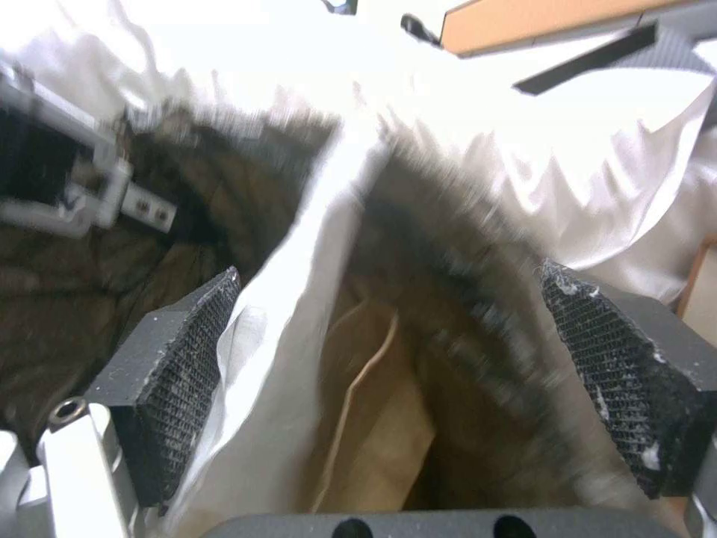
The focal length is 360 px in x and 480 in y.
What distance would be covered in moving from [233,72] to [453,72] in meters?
0.331

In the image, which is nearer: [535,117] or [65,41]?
[65,41]

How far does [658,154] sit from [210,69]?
67.8cm

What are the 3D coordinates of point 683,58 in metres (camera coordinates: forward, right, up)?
(0.749, 0.680, 0.326)

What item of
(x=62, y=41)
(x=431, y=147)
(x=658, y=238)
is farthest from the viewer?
(x=658, y=238)

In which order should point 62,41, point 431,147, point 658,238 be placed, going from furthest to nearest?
point 658,238 → point 431,147 → point 62,41

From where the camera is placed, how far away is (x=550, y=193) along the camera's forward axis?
0.575 metres

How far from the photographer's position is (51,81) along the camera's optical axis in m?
0.343

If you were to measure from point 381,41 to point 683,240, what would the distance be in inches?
29.15

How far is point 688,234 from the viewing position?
75.0 centimetres

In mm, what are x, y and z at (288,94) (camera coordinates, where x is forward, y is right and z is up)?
(401, -77, 144)

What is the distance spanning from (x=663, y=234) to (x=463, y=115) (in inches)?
21.08

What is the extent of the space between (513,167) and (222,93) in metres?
0.422

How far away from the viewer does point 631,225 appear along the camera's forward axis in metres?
0.598

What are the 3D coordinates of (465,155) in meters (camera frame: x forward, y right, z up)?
(0.532, 0.158, 0.123)

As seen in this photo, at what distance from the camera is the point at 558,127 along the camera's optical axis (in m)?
0.597

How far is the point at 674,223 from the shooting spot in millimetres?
740

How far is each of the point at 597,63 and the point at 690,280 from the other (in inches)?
15.86

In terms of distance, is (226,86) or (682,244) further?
(682,244)

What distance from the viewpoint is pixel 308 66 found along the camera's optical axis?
40.8 centimetres

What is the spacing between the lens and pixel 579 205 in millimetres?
587

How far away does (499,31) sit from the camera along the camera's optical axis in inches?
69.00

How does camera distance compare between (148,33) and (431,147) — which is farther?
(431,147)
